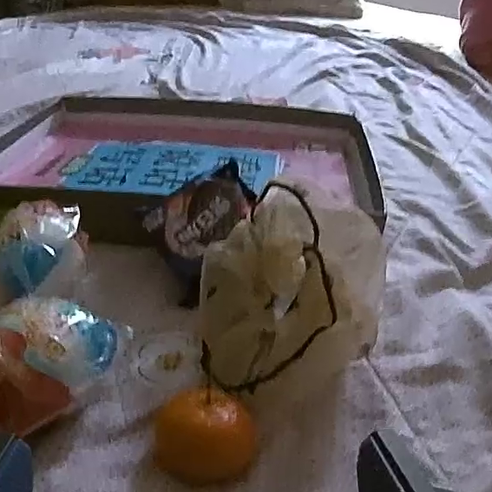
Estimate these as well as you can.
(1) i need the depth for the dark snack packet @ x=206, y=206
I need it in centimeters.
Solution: 28.7 cm
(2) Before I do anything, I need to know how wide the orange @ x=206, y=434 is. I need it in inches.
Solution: 1.5 in
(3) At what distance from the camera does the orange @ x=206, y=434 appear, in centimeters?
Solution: 19.5 cm
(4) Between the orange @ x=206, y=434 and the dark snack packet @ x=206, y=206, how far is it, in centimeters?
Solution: 13.6 cm
